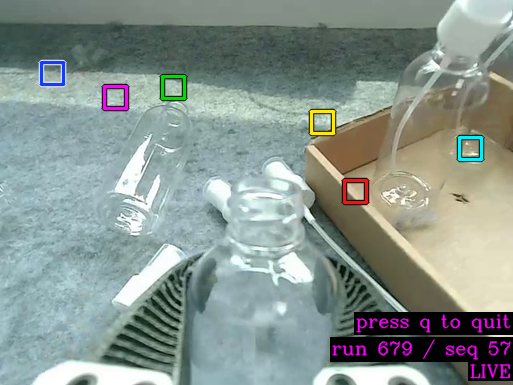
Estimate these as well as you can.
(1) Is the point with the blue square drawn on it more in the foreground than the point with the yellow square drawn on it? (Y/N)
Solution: N
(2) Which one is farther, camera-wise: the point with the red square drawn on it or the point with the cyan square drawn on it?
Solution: point with the cyan square drawn on it
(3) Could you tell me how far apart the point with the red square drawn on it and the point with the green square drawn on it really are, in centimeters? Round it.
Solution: 22
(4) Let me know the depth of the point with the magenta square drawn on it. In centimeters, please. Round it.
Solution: 33
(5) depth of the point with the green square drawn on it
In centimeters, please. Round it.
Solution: 34
